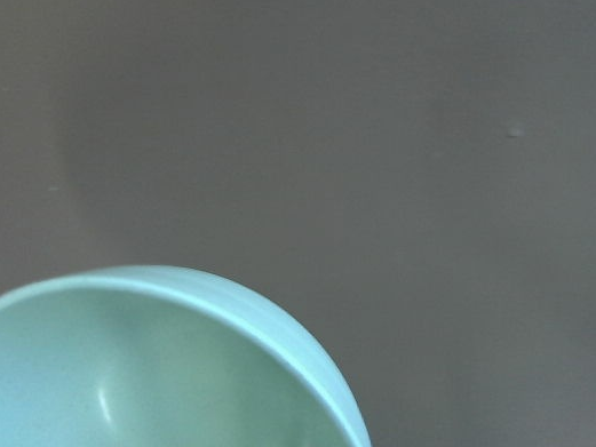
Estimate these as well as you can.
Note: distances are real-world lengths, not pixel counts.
dist point (478, 61) to point (295, 181)?
roughly 9.8 centimeters
Please determine how far apart point (300, 1) and point (474, 333) are.
roughly 17.5 centimeters
Which lies at a shorter distance from the camera: point (295, 181) or point (478, 61)?
point (478, 61)
Give me the range from the camera to point (474, 333).
roughly 25.5 centimeters
Of point (471, 65) and point (182, 104), which lies nearer to the camera?
point (471, 65)
From this vantage point, how far off is point (300, 1)?
roughly 22.9 centimeters
Is point (540, 116) more than 10 centimeters from where the picture was taken? Answer yes or no.
yes
